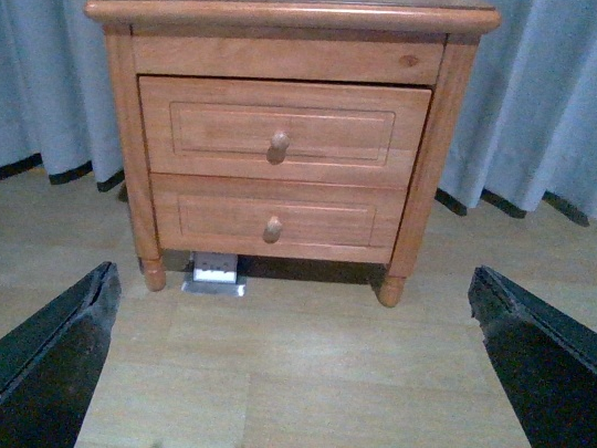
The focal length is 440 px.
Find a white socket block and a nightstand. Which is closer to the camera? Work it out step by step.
White socket block: at (216, 270), depth ≈ 78.9 cm
Nightstand: at (292, 10), depth ≈ 46.2 cm
Depths: 46.2 < 78.9
Closer: nightstand
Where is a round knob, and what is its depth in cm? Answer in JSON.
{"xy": [279, 146], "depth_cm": 56.4}
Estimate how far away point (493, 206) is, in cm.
103.2
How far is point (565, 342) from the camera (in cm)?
7.5
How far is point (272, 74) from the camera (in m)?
0.52
